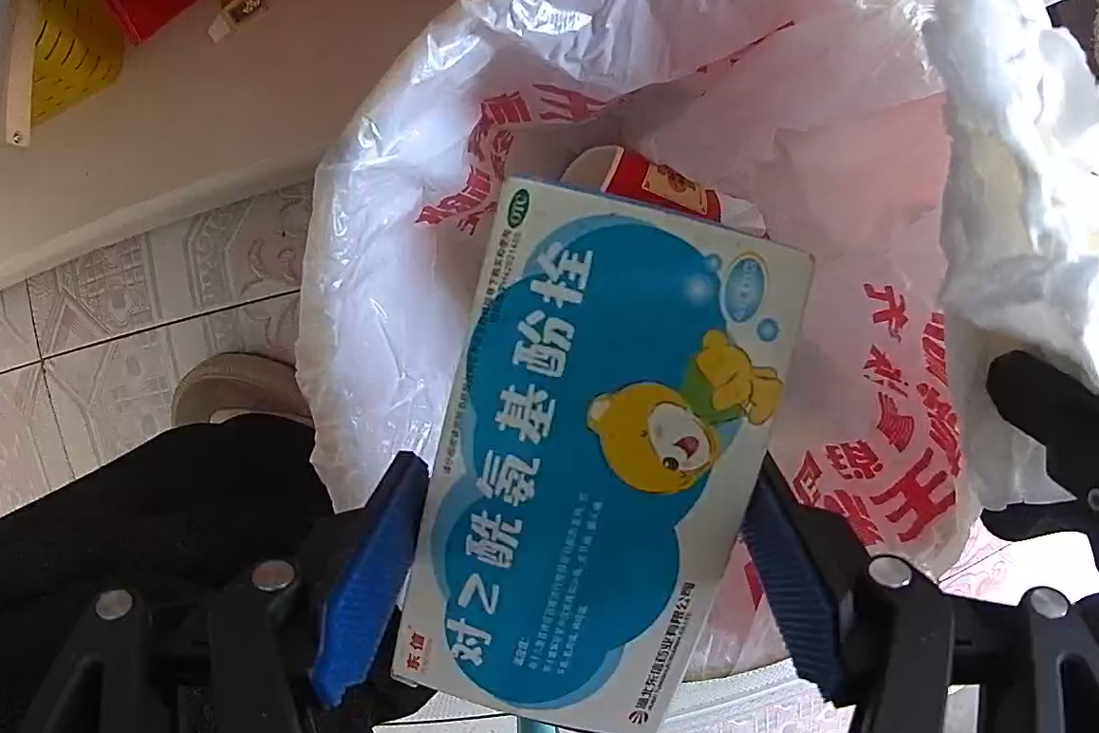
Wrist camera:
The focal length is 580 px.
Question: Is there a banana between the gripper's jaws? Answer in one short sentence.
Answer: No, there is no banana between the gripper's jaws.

Question: would the blue medicine box near 587,428 be more than 13cm across
(Y/N)
Answer: N

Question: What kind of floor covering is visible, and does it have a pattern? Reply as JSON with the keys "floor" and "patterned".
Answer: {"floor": "tiles", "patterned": true}

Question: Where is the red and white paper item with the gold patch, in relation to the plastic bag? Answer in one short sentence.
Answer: It is inside the white plastic bag with red printing.

